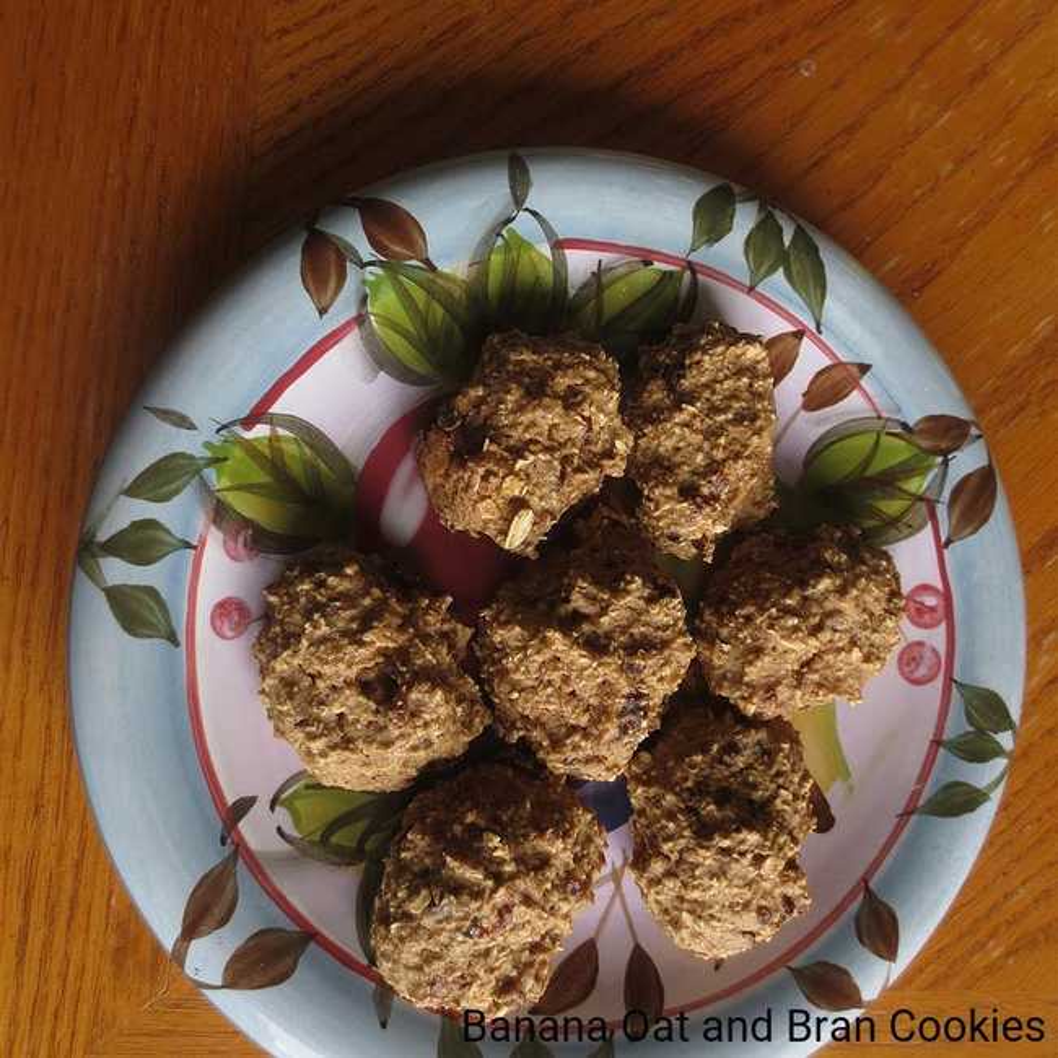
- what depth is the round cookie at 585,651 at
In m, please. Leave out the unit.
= 0.347
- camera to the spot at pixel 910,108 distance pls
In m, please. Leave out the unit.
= 0.391
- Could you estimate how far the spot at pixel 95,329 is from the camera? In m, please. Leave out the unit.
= 0.382
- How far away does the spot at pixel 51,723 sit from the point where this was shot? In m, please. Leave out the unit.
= 0.392
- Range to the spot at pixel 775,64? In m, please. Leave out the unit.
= 0.388
